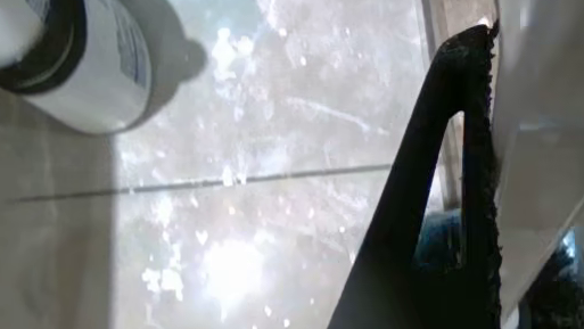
point (276, 148) depth value (centimeters) = 52.0
range to point (101, 244) (centimeters) = 51.5
measured depth of point (138, 189) (centimeters) = 51.9
